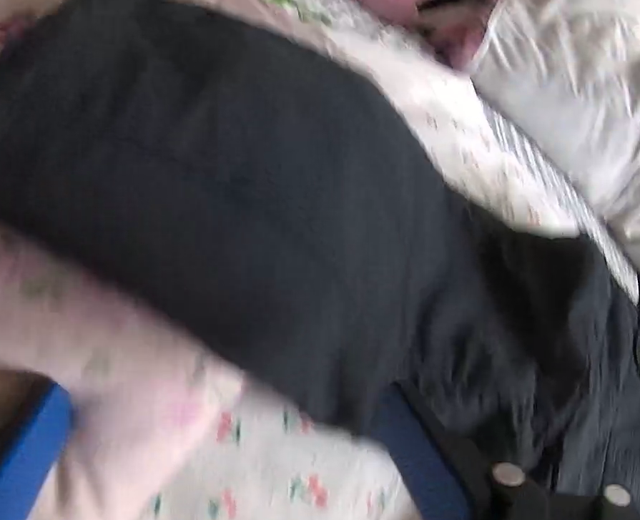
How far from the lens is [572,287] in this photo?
28.7 cm

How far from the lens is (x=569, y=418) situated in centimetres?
24.4

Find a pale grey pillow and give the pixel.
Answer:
(620, 106)

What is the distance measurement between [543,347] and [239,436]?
8.15 inches

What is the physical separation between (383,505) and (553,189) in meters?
0.60

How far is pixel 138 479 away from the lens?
0.11m

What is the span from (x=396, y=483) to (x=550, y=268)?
0.19 metres

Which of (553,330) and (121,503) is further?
(553,330)

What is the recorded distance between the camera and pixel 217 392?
136mm

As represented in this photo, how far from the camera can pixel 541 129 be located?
579mm

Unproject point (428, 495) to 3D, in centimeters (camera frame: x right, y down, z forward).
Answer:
(2.6, 5.0, 8.4)

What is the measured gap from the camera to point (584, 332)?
0.907 feet

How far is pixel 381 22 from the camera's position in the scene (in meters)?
0.59

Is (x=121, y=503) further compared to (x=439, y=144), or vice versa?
(x=439, y=144)

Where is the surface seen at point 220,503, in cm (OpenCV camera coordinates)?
(-3.5, 9.6, 15.2)

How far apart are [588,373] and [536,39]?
487 mm

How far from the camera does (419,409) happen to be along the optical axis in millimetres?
96

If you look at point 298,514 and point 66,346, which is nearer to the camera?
point 66,346
